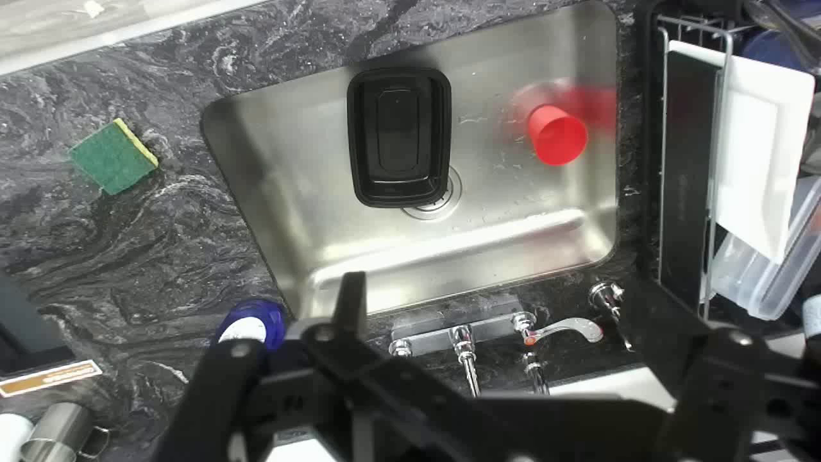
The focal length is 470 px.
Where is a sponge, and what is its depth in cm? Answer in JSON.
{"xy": [110, 154], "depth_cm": 60.1}
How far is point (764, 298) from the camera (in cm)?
59.2
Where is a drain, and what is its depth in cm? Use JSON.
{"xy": [434, 210], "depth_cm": 83.6}
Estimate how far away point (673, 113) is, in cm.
52.7
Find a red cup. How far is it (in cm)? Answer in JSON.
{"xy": [557, 130], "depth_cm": 67.3}
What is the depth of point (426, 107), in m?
0.73
